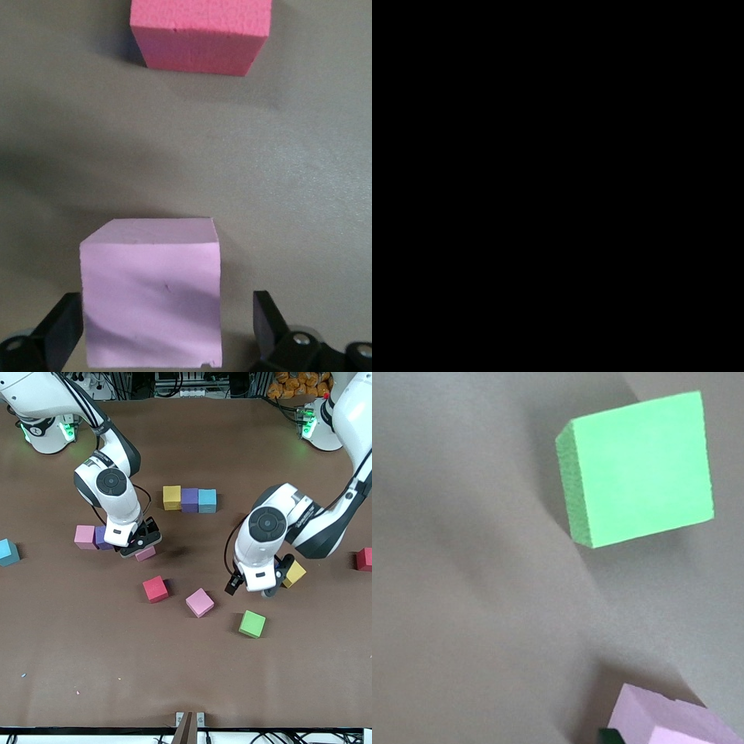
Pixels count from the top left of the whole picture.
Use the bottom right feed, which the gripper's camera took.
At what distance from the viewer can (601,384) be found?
0.262m

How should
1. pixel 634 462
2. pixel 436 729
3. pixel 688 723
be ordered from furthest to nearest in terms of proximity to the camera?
pixel 436 729, pixel 688 723, pixel 634 462

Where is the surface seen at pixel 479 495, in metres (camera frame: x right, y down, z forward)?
(-0.048, -0.038, 0.259)

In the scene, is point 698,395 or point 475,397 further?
point 475,397

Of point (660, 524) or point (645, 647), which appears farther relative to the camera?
point (645, 647)

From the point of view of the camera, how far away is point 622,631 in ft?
0.913

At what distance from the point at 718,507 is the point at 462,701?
0.662 ft

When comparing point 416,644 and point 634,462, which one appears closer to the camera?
point 634,462

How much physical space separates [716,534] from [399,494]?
0.196m

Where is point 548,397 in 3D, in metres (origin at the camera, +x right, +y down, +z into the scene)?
(-0.006, -0.094, 0.259)

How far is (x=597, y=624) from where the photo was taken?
0.905 ft

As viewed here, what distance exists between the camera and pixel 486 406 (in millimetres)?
255

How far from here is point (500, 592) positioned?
0.873ft

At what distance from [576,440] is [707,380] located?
0.373 feet

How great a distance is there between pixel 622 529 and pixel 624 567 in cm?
6.8

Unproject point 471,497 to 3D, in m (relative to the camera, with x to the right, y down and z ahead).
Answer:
(-0.053, -0.036, 0.259)

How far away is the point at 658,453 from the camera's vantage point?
208 millimetres

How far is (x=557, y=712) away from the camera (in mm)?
278

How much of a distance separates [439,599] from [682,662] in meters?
0.161

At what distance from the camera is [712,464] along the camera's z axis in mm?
275

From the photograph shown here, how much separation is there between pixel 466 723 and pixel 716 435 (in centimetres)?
23.8

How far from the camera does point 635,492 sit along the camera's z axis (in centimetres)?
20.9

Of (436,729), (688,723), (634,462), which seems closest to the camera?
(634,462)
